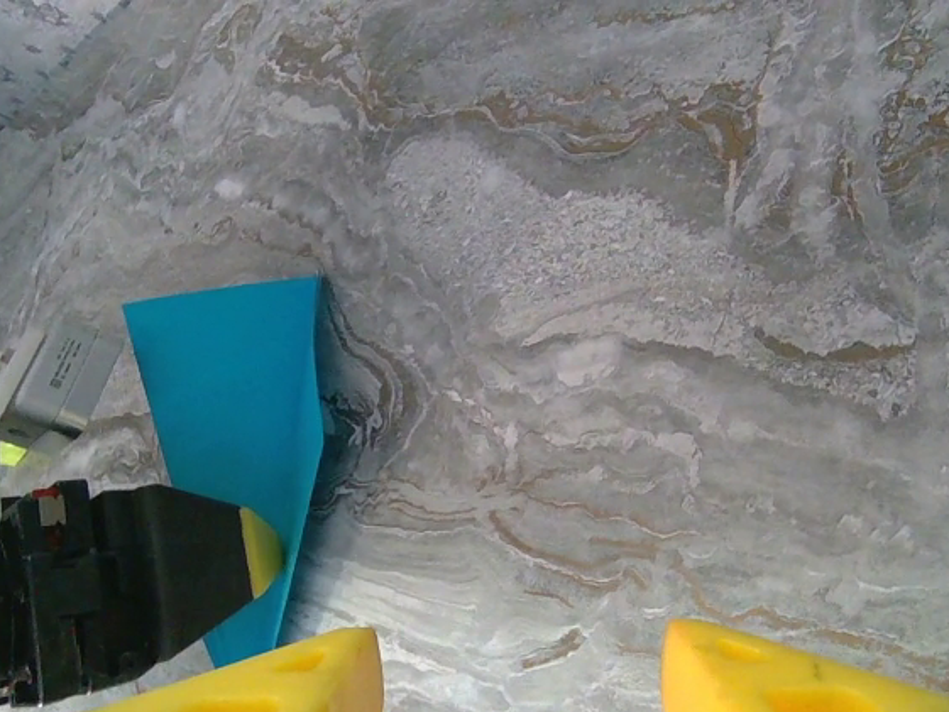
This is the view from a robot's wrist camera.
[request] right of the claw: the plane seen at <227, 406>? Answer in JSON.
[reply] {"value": false}
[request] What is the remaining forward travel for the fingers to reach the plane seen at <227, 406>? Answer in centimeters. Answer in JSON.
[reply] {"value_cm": 18.6}
